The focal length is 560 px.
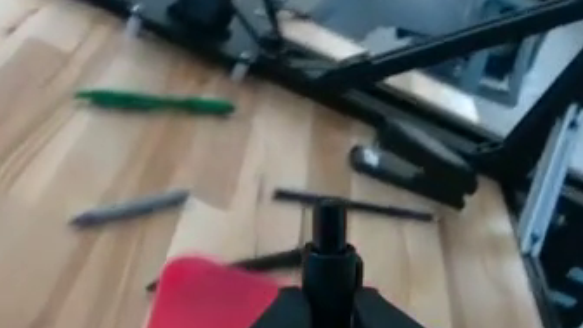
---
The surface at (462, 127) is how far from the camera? 66.7 centimetres
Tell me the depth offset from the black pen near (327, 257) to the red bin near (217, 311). 19.5 centimetres
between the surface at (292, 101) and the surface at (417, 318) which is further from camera the surface at (292, 101)
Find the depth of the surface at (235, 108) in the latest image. 52.7 centimetres
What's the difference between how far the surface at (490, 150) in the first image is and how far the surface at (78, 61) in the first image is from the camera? 14.0 centimetres
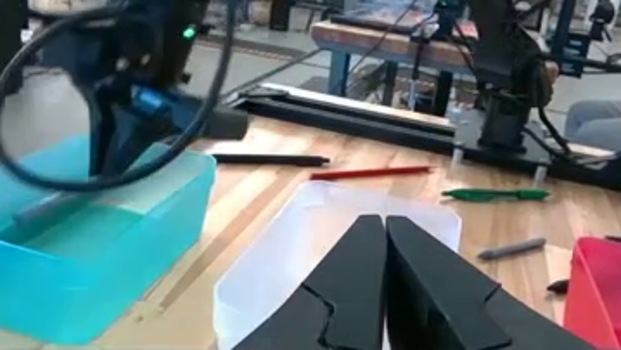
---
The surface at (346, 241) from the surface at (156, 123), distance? 35.0 centimetres
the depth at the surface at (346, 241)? 9.2 centimetres
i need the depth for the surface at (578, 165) 72.3 centimetres
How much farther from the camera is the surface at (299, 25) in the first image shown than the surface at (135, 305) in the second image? 28.5 centimetres
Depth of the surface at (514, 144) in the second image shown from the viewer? 74.5 centimetres
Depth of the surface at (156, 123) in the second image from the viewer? 41.7 centimetres
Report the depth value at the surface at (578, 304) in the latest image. 38.9 centimetres
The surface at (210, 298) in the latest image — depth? 41.6 centimetres
